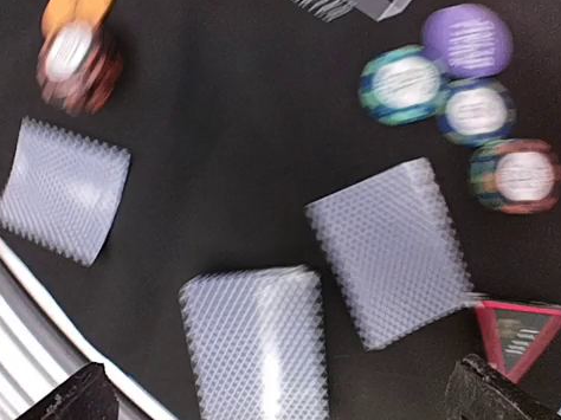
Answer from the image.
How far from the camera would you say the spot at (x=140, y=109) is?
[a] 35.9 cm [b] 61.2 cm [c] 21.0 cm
c
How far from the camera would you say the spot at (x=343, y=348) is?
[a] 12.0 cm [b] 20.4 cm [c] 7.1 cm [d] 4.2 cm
b
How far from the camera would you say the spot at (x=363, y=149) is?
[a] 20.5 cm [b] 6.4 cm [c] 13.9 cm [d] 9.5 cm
a
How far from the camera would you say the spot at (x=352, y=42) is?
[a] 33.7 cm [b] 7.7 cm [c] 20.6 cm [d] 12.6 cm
c
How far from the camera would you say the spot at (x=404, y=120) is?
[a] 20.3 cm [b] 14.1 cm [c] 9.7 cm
a
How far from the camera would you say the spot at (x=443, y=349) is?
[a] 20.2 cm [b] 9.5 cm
a
